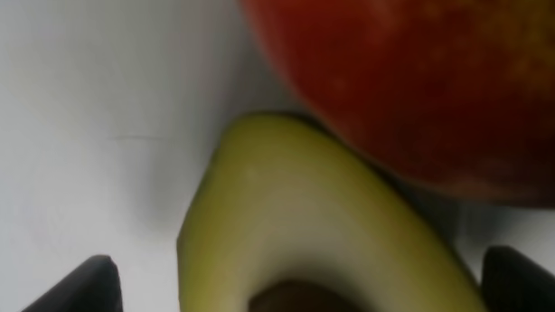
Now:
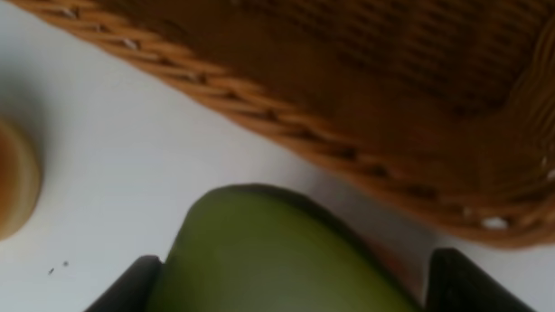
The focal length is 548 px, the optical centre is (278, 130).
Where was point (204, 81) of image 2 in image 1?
out of view
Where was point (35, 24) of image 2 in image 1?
out of view
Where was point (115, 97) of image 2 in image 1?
out of view
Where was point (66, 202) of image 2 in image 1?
out of view
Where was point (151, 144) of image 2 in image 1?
out of view
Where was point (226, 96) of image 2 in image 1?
out of view
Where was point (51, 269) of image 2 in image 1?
out of view
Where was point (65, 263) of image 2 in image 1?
out of view
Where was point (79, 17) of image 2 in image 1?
out of view
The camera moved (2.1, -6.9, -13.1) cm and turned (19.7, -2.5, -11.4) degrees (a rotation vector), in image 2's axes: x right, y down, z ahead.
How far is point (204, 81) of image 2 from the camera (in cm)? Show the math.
Match in image 1: out of view, so can't triangulate
Estimated depth ≈ 18.9 cm
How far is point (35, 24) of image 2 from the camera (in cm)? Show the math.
Match in image 1: out of view, so can't triangulate
Estimated depth ≈ 28.1 cm
